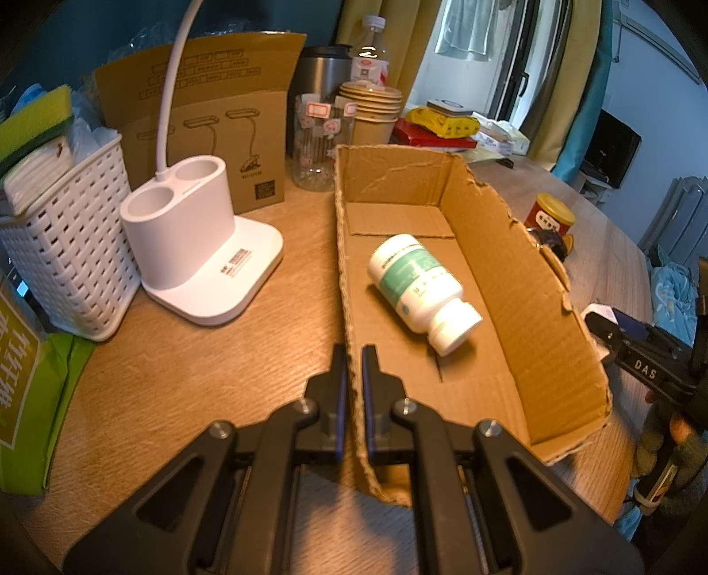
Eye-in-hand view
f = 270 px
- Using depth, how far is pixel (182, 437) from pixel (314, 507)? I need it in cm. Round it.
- 8 cm.
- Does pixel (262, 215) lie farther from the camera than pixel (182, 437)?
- Yes.
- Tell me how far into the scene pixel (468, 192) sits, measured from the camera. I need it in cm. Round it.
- 23 cm.
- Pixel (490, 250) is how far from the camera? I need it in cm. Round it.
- 20 cm.
